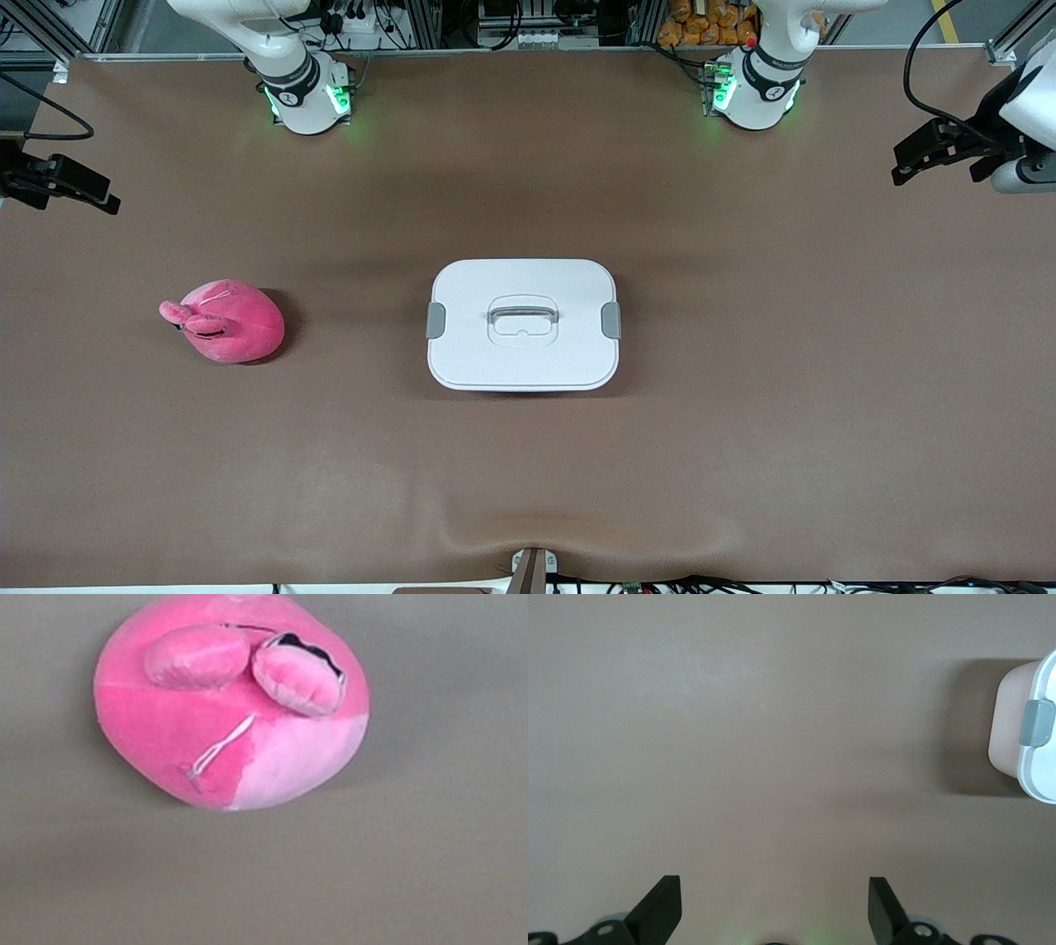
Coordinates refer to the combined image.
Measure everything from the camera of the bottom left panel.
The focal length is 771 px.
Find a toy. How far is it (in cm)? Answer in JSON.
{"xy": [231, 694], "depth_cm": 45.6}
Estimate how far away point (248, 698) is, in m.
0.46
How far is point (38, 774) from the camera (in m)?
0.62
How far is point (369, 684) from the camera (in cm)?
60.2
